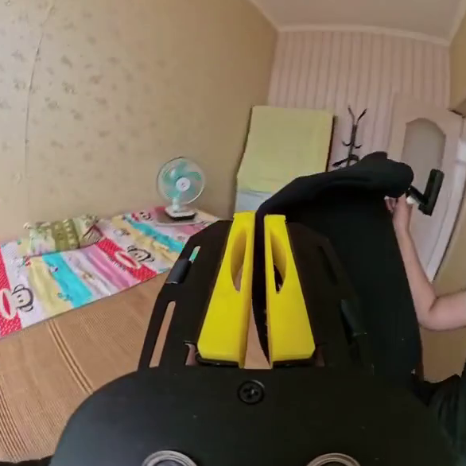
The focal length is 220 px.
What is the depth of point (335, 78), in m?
2.398
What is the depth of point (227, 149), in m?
2.546
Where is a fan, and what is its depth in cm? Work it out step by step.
Position in the image: (180, 182)
Endpoints: (158, 188), (203, 188)
Size in the image = 203 − 158 = 45 px
Real size ≈ 37.1 cm
Distance = focal length × real size ÷ size in the image = 220 × 37.1 ÷ 45 = 181.4 cm
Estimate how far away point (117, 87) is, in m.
1.284
